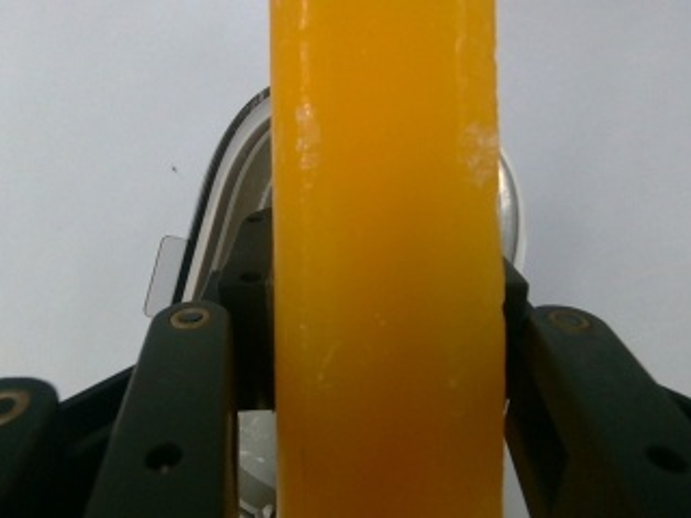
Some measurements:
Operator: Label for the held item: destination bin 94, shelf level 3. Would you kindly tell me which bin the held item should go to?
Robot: The held item should go to bin 94.
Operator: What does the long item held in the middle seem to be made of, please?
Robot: It seems to be made of a smooth, slightly shiny material, perhaps plastic or wax.
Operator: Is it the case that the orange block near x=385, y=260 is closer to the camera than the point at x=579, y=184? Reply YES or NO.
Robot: YES
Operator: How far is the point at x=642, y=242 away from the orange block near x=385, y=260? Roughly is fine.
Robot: 15 cm
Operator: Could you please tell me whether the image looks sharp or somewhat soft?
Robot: The image looks somewhat soft, with limited fine detail.
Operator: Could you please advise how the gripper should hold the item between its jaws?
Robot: Please keep a steady, moderate grip on it so that it neither slips nor gets marked.
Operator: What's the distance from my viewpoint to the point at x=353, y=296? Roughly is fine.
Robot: 7 cm
